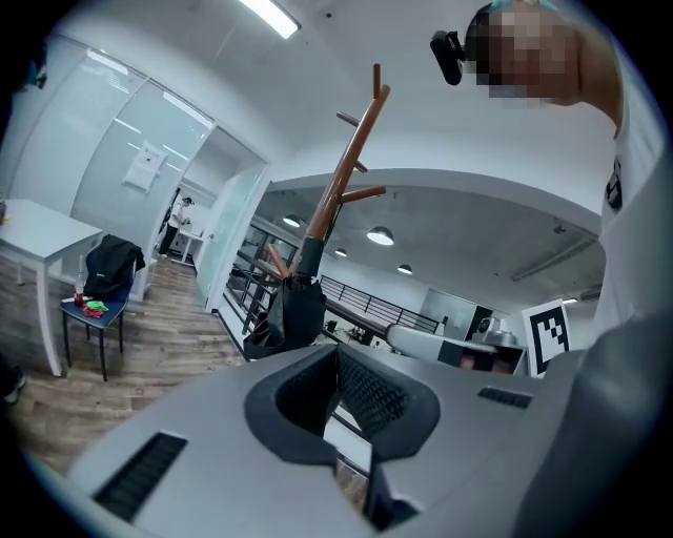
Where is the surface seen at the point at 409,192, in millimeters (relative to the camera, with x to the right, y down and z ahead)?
(1371, -1383, 2605)

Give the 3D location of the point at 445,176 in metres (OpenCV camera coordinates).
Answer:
(0.830, -0.693, 0.956)

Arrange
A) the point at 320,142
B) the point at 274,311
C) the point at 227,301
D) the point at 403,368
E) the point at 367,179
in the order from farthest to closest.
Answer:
the point at 227,301
the point at 320,142
the point at 367,179
the point at 274,311
the point at 403,368

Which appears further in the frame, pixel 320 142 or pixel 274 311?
pixel 320 142

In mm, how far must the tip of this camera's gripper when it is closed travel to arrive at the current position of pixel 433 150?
1551

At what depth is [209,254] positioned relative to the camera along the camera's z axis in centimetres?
225.4

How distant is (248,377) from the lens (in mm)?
61

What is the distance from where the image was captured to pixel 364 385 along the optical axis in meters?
0.073

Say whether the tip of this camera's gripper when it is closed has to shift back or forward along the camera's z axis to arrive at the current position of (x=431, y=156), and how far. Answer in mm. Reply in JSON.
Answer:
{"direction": "forward", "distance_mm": 882}

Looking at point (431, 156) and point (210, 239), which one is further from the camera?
point (210, 239)

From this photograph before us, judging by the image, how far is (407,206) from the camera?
2.958 metres

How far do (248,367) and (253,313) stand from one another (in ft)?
6.430

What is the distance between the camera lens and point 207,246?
242.4 cm

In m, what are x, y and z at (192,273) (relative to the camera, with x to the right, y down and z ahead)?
(-3.166, 0.133, 2.847)

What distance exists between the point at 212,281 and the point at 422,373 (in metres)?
2.616

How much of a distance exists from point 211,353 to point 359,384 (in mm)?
1901

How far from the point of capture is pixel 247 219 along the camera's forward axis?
6.579ft

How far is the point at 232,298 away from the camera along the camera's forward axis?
2.372 m

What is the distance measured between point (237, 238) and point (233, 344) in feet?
4.545

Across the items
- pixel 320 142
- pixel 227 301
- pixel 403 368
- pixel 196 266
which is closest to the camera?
pixel 403 368

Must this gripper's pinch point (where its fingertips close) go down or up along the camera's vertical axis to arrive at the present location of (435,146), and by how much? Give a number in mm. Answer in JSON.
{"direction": "up", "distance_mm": 1053}

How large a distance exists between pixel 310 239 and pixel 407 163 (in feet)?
4.309

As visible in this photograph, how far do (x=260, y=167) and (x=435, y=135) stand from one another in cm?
227.3

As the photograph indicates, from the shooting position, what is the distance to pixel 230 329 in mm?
1764

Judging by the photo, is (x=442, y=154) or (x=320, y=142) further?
(x=320, y=142)

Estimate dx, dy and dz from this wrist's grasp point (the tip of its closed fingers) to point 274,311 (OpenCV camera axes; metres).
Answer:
(-0.086, 0.004, 0.085)

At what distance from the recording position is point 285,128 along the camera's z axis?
1861 millimetres
